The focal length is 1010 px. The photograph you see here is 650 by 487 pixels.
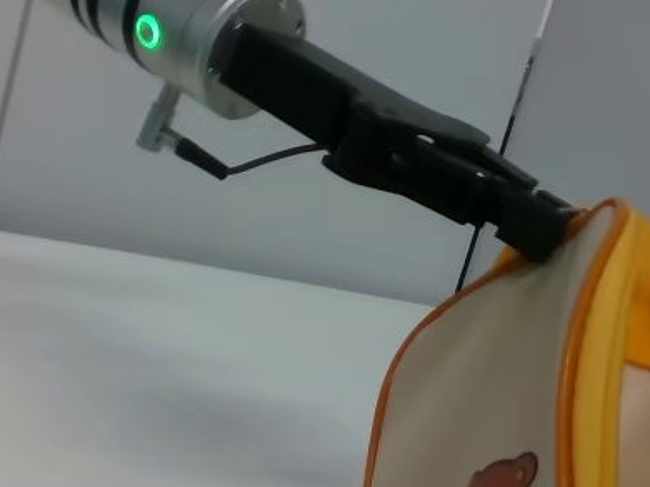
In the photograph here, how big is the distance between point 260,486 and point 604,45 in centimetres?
49.2

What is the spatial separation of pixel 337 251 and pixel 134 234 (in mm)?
174

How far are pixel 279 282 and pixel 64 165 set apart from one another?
0.650 ft

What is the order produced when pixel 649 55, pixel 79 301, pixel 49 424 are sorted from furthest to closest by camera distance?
pixel 649 55
pixel 79 301
pixel 49 424

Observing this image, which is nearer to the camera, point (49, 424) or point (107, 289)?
point (49, 424)

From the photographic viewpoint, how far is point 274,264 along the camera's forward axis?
2.784 ft

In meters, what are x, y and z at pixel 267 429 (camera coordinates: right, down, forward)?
(-0.031, 0.100, 0.551)

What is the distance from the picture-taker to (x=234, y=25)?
399 millimetres

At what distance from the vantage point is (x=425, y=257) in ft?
2.95

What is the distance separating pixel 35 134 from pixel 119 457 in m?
0.34

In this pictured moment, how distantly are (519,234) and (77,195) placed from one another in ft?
1.64

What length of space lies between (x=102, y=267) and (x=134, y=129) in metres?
0.11

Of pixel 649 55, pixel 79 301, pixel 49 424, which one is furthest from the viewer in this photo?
pixel 649 55

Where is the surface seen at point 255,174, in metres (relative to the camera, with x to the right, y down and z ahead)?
(-0.056, -0.056, 0.817)

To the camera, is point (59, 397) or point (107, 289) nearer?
point (59, 397)

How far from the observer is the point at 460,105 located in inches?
34.01

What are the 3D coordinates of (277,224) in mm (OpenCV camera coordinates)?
(-39, -16, 838)

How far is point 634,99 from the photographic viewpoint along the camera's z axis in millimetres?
774

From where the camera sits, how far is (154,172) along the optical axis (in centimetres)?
78.8

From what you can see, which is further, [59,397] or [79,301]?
[79,301]

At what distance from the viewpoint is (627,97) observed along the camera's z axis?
779mm

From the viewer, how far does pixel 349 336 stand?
0.75 meters

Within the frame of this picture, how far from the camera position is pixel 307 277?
86.3 cm
